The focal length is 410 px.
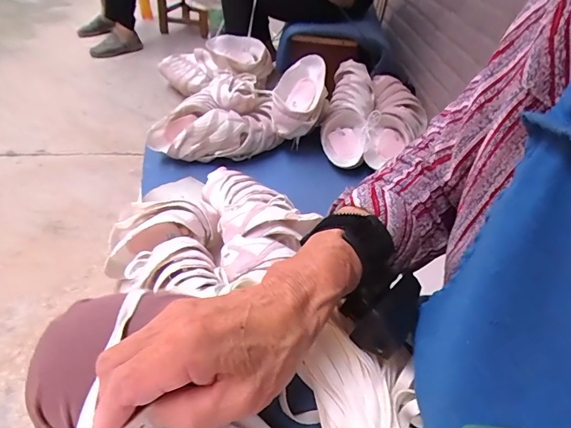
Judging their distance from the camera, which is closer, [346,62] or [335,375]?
[335,375]

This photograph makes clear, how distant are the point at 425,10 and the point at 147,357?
1.677 meters

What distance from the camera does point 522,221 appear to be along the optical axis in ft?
0.653

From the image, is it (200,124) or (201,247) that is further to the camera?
(200,124)

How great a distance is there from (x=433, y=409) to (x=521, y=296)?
8.1 centimetres

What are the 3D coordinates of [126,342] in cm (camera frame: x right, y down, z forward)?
(-8.5, 6.9, 21.8)

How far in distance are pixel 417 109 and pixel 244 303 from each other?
134.7cm

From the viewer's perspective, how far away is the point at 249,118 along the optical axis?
1.296 m

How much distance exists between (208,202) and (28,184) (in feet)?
2.153

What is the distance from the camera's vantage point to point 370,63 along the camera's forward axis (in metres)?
1.465

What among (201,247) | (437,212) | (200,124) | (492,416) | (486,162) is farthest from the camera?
(200,124)

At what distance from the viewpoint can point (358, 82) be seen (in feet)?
4.611

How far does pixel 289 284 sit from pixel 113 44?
2576mm

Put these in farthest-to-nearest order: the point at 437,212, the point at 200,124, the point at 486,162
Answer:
the point at 200,124
the point at 437,212
the point at 486,162

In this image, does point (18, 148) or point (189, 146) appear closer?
point (189, 146)

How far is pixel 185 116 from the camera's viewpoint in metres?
1.291

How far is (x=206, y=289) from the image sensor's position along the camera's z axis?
723 millimetres

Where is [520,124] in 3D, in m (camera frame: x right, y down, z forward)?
(0.133, -0.051, 0.231)

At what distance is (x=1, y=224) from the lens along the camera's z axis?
1.090 metres

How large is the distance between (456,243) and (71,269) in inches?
36.25

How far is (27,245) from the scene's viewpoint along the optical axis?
104.8 centimetres

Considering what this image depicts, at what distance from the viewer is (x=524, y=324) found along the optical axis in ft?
0.602

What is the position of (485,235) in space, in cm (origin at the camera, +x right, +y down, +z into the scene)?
(11.4, 1.2, 23.2)
